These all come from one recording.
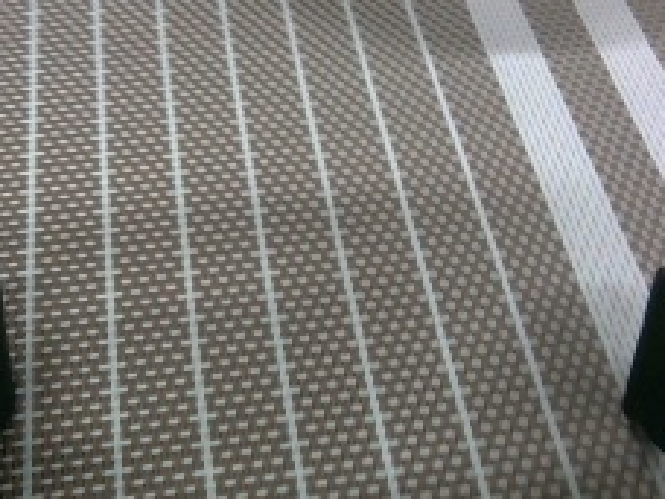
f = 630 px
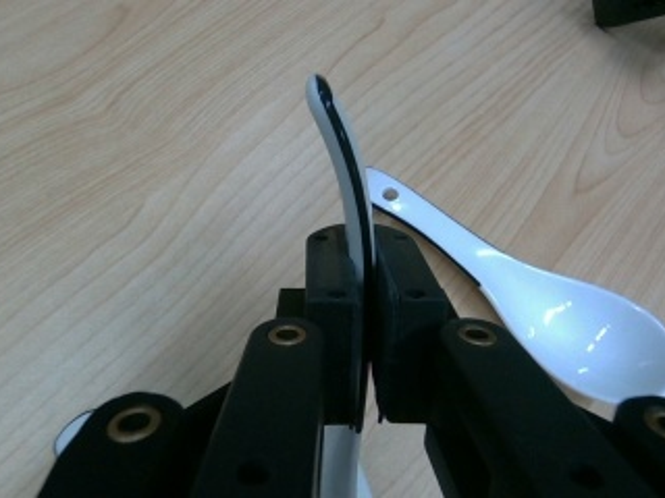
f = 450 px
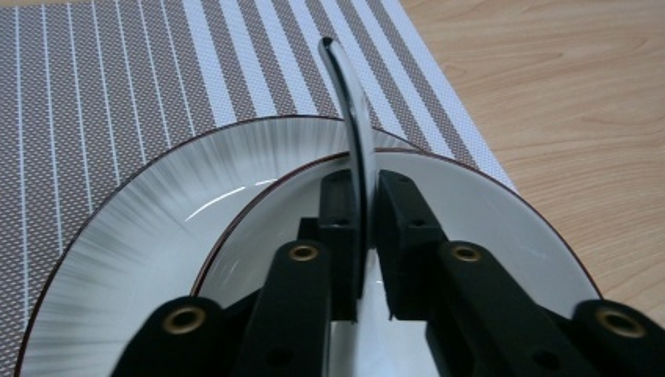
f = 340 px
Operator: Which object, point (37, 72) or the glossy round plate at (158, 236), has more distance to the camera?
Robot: Point (37, 72).
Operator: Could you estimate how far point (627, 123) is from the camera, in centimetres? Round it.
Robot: Around 24 centimetres.
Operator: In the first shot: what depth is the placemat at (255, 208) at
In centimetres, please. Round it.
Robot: Around 11 centimetres.
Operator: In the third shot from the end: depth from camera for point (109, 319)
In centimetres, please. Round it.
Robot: Around 10 centimetres.
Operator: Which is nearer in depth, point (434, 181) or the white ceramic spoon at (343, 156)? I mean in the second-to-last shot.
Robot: The white ceramic spoon at (343, 156).
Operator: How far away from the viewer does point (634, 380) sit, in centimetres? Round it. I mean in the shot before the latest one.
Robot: Around 15 centimetres.
